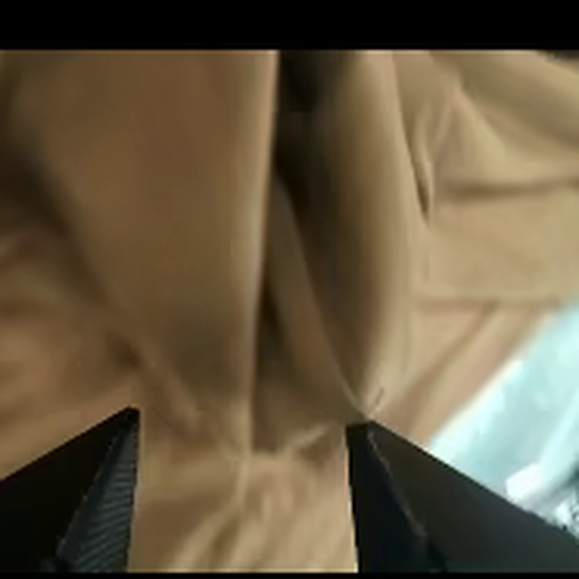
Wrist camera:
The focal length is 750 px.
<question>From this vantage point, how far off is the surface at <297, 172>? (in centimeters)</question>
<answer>23.7 centimeters.</answer>
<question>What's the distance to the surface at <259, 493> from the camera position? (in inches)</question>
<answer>11.9 inches.</answer>
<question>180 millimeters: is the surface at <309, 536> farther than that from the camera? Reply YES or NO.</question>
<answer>YES.</answer>
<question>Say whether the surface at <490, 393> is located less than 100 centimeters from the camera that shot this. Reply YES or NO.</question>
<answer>YES.</answer>
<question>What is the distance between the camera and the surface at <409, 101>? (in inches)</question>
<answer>10.3 inches.</answer>
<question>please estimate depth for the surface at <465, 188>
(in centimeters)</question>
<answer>31.6 centimeters.</answer>
